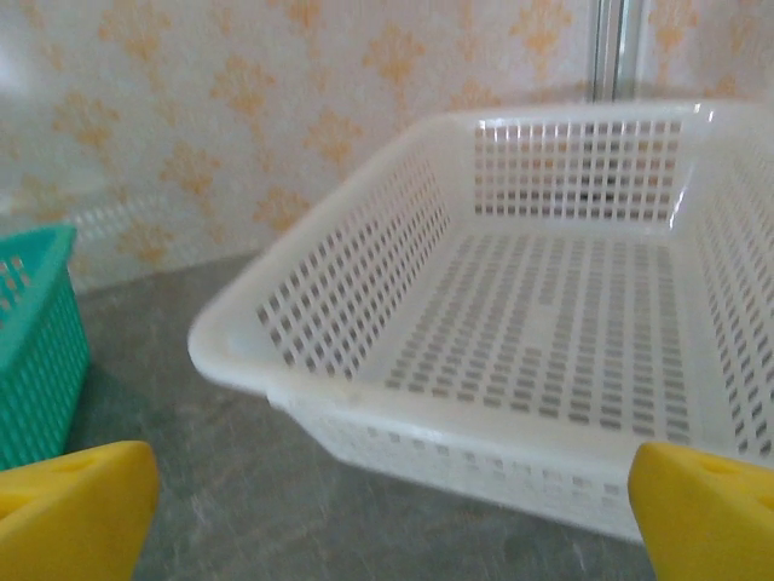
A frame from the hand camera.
**If the white basket at (530, 295) were knocked straight sideways toward the farther of the photo's left and right edges, which edge would it head for, left or right?**
left

**Could the gripper sweep through the whole left half of the photo and hit the part of the white basket at (530, 295)?**
no

